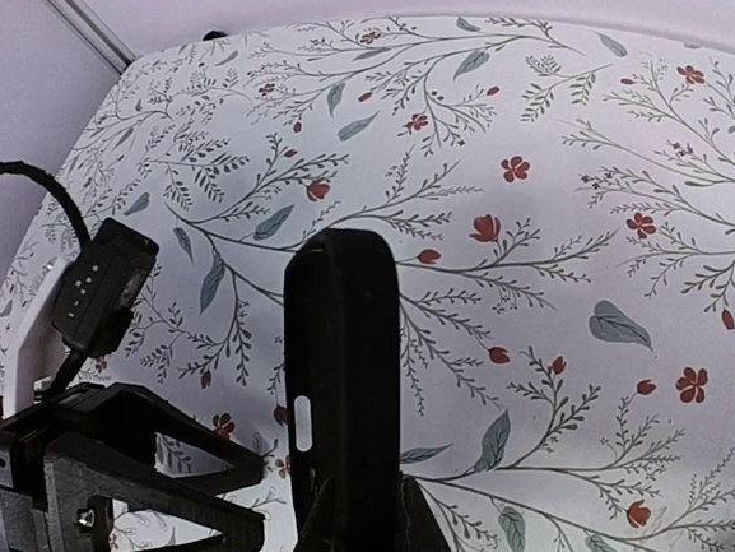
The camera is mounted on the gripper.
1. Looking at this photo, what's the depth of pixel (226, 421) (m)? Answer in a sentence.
From the lens, pixel (226, 421) is about 0.221 metres away.
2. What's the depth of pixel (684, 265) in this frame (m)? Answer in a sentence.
The estimated depth of pixel (684, 265) from the camera is 0.170 metres.
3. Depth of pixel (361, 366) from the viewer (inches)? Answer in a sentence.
From the viewpoint of this photo, pixel (361, 366) is 2.8 inches away.
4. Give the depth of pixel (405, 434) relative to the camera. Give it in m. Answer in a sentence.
Measured from the camera, pixel (405, 434) is 0.188 metres away.
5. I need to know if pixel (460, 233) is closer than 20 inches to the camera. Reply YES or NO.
YES
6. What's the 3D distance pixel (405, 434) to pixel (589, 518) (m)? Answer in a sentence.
A string stretched from pixel (405, 434) to pixel (589, 518) would measure 0.091 metres.
